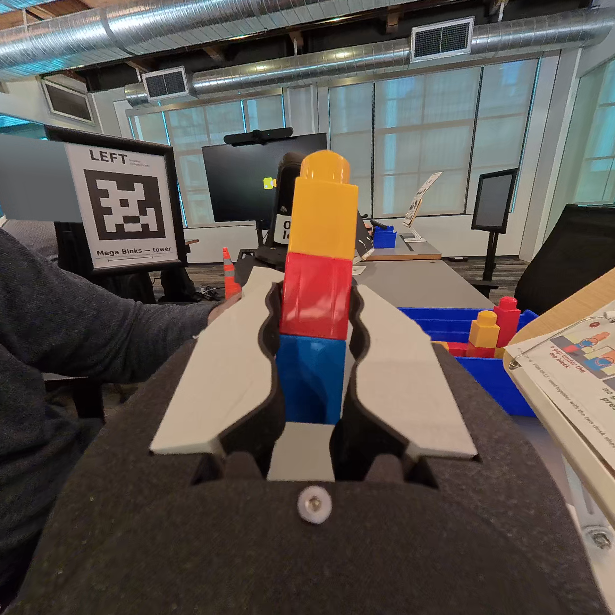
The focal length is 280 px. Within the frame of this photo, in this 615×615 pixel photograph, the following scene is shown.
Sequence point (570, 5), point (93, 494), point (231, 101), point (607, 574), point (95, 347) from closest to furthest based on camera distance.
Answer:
point (93, 494)
point (607, 574)
point (95, 347)
point (570, 5)
point (231, 101)

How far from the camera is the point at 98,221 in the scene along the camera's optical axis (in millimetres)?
662

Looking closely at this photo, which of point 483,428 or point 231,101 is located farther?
point 231,101

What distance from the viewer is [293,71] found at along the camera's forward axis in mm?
3874

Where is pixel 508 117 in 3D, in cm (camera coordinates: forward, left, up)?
(413.2, -299.3, 282.8)

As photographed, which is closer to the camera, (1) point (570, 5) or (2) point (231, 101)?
(1) point (570, 5)

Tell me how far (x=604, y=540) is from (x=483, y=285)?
138.4cm

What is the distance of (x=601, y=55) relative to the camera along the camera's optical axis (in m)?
3.205

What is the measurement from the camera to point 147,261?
2.479 feet

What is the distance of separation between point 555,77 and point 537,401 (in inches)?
225.68

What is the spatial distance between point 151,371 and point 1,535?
197 mm

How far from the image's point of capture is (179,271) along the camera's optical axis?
137.77 inches

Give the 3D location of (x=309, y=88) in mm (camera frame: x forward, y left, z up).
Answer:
(4337, -46, 3355)

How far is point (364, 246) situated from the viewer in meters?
1.525

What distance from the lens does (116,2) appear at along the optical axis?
3.008 m

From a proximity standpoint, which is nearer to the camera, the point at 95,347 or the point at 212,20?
the point at 95,347

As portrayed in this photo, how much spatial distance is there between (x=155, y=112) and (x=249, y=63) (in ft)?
6.898

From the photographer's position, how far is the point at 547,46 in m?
3.354

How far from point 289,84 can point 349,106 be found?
101.5 centimetres

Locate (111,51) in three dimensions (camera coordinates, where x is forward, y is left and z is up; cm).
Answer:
(309.2, 210.1, 274.7)

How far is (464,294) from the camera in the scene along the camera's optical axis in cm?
110.8

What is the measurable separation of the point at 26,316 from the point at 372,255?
1755mm

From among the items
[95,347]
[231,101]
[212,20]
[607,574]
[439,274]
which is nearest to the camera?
[607,574]
